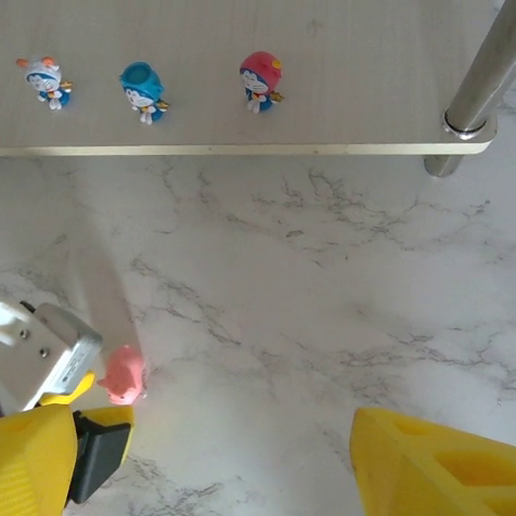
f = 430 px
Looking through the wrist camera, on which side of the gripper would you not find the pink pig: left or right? right
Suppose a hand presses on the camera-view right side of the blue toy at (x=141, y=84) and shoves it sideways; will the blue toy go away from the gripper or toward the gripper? away from the gripper
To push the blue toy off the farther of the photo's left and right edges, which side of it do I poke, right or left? left
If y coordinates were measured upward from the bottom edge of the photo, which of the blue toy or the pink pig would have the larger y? the blue toy
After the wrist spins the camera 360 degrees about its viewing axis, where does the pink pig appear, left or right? left
